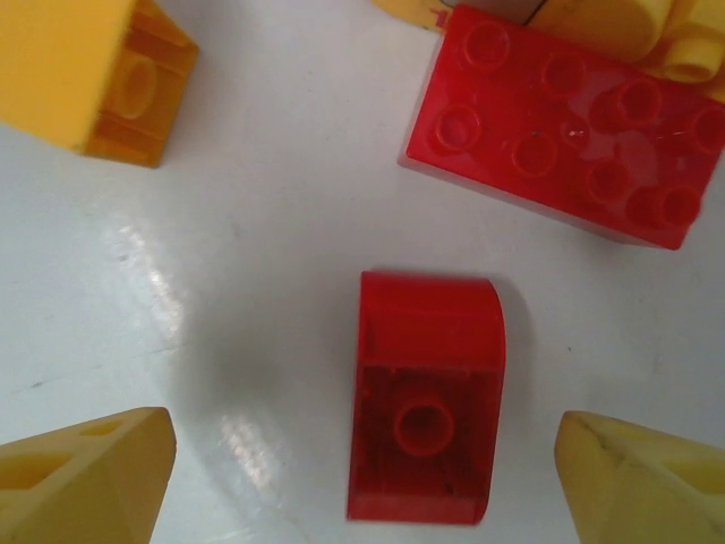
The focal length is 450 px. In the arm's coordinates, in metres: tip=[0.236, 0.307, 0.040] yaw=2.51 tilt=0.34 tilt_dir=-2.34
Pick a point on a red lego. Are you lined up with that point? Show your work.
Red lego: at (431, 375)
Spot straight below the gripper: (365, 419)
Error right in the picture ≈ 0.014 m
Error up in the picture ≈ 0.010 m
Picture right, in the arm's axes = (cos(yaw), sin(yaw)) = (cos(2.51), sin(2.51)) = (-0.807, 0.590)
Picture up, in the arm's axes = (-sin(yaw), cos(yaw)) = (-0.590, -0.807)
Move = error right × picture right + error up × picture up = 0.014 × (-0.807, 0.590) + 0.010 × (-0.590, -0.807) = (-0.017, 0.000) m
New position = tip + move = (0.236, 0.307) + (-0.017, 0.000) = (0.219, 0.307) m
Distance to move = √((-0.017)² + 0.000²) = 0.017 m
Lined up (within 0.02 m)? 0.017 < 0.02, so yes
